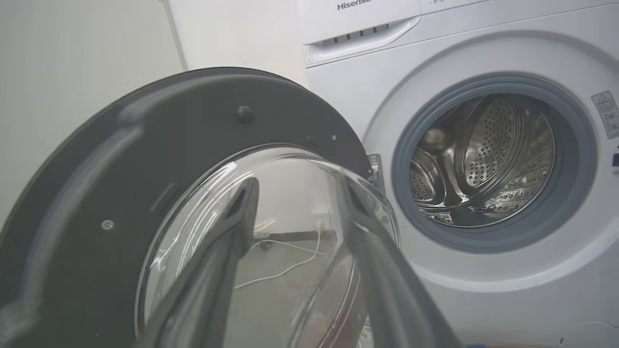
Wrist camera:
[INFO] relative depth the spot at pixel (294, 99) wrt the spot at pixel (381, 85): -14.0 centimeters
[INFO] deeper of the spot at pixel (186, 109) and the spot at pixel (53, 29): the spot at pixel (53, 29)
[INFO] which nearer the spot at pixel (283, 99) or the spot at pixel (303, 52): the spot at pixel (283, 99)
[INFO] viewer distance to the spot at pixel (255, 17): 47.5 centimeters
